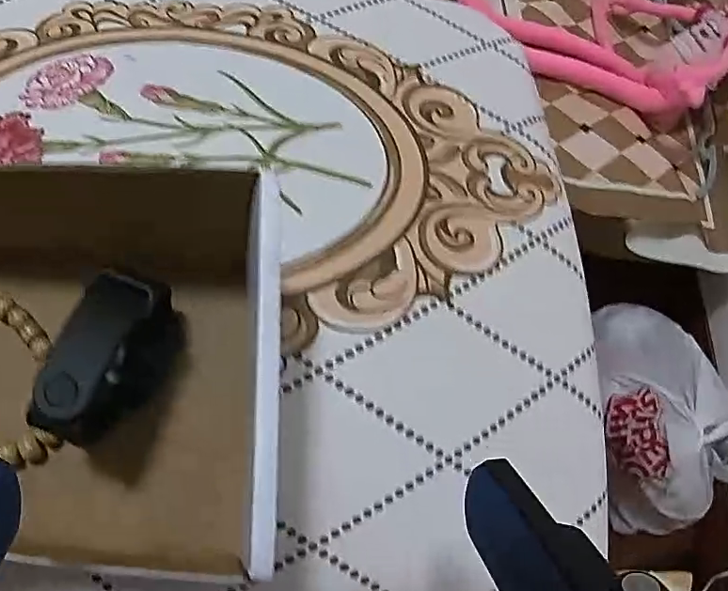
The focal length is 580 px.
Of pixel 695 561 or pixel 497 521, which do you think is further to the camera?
pixel 695 561

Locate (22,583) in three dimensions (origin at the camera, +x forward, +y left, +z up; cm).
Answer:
(16.8, 12.1, -10.9)

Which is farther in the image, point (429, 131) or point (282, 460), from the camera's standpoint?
point (429, 131)

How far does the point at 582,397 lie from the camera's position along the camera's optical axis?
0.821 feet

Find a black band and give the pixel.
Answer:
[104,361]

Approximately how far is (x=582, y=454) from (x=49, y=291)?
239mm

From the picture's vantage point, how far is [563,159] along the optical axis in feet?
2.076

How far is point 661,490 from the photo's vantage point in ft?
1.893

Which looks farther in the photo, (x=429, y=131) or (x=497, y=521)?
(x=429, y=131)

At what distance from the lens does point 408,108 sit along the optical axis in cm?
29.4

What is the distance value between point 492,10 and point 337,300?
613mm

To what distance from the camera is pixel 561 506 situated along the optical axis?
0.228 m

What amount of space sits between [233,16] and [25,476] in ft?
0.856

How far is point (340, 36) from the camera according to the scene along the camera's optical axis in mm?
306

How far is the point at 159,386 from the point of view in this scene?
20.5 centimetres

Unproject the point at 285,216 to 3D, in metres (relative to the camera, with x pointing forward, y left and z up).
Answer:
(0.252, 0.034, 0.035)

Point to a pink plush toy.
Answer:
(672, 91)

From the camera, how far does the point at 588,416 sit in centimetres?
24.8

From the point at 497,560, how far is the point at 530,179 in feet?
0.748

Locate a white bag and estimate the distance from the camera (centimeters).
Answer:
[670,415], 57.2 centimeters
